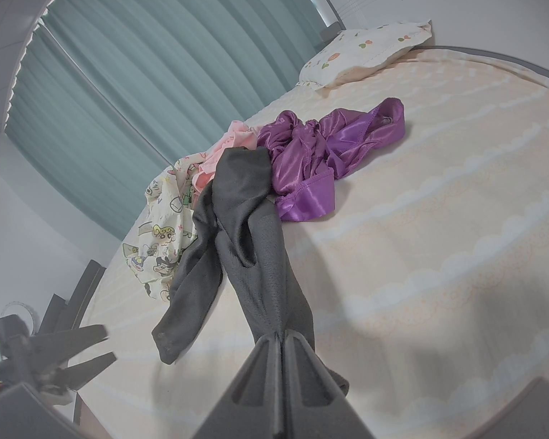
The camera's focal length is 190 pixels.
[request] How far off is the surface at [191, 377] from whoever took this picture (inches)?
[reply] About 5.7 in.
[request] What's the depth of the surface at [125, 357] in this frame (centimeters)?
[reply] About 23.2 cm.
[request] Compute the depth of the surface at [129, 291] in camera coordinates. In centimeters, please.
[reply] About 41.1 cm.
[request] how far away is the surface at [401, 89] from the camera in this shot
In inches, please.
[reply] About 11.7 in.
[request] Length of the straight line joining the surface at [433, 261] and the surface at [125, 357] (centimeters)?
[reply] About 47.1 cm.
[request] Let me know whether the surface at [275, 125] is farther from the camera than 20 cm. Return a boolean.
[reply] True
